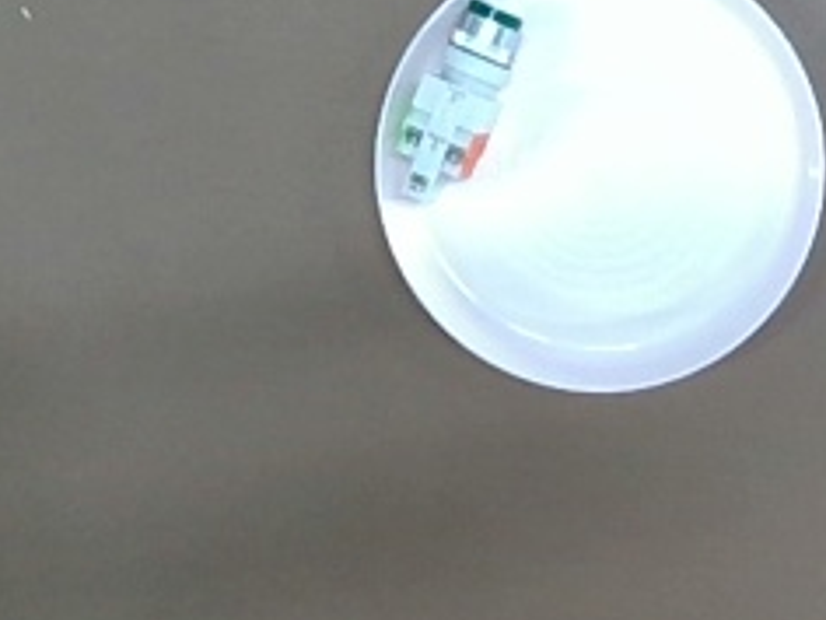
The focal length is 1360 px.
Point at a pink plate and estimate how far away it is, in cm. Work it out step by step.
Pixel: (638, 250)
Edges: (376, 166), (824, 166)
Apparent span = 824 - 376 = 448 px
Physical span: about 18.4 cm
Depth = focal length * physical span / apparent span = 1360 * 18.4 / 448 = 55.9 cm
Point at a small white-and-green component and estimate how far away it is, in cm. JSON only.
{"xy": [456, 99], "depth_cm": 53.3}
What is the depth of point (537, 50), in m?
0.559
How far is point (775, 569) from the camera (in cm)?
60.0
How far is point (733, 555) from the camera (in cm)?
60.0
